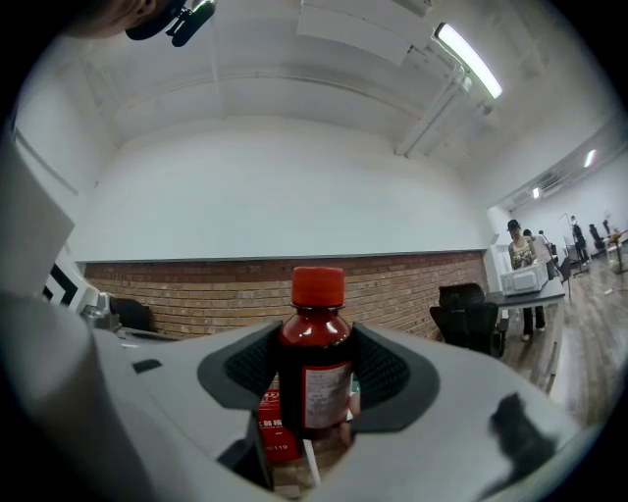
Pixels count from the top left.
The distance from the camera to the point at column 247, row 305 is 0.91 metres.
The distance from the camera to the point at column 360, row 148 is 1.48 metres.
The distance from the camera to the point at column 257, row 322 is 0.89 metres.
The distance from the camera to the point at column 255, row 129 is 1.22 metres.
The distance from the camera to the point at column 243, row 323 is 0.87 metres.
